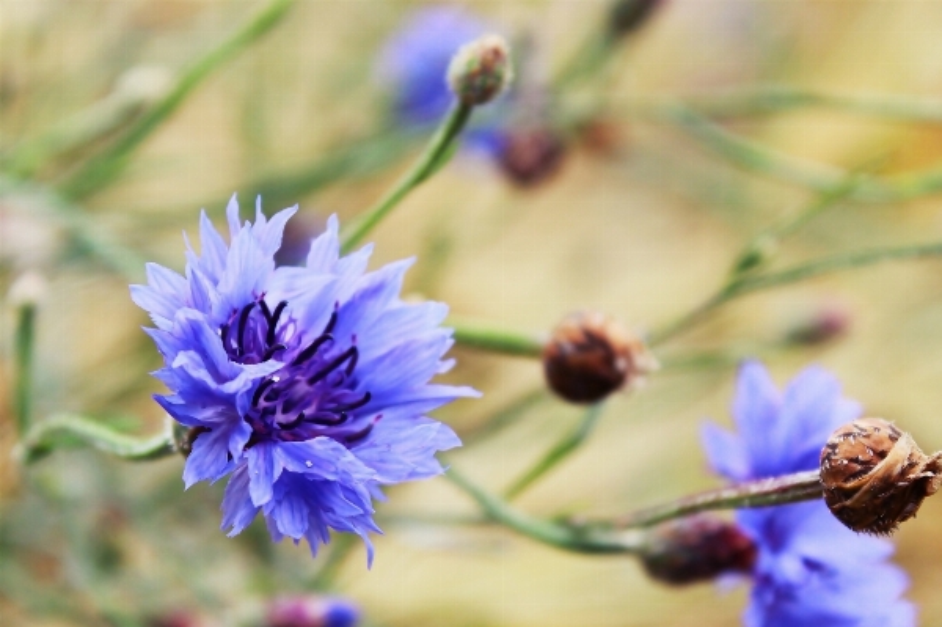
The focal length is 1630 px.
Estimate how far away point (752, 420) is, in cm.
19.3
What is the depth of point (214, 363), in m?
0.158
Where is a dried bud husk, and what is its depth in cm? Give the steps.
Pixel: (697, 550)
Opposite edges: (641, 555), (754, 546)
Apparent size = sqrt((754 - 641)^2 + (555 - 546)^2) = 113 px
Real size: about 1.4 cm
Depth = focal length * real size / apparent size = 1630 * 1.4 / 113 = 20.2 cm
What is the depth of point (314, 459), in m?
0.158
